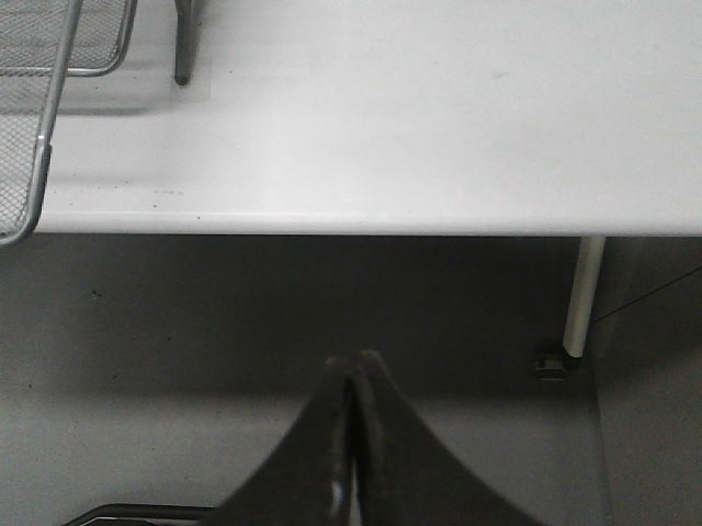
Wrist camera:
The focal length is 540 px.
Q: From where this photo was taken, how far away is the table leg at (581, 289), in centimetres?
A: 90.3 centimetres
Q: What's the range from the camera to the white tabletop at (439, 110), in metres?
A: 0.406 metres
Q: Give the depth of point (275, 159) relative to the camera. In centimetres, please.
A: 39.3 centimetres
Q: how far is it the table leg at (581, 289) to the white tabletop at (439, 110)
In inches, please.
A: 24.2 inches
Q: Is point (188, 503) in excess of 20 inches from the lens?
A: yes
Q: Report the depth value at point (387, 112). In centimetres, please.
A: 40.6 centimetres
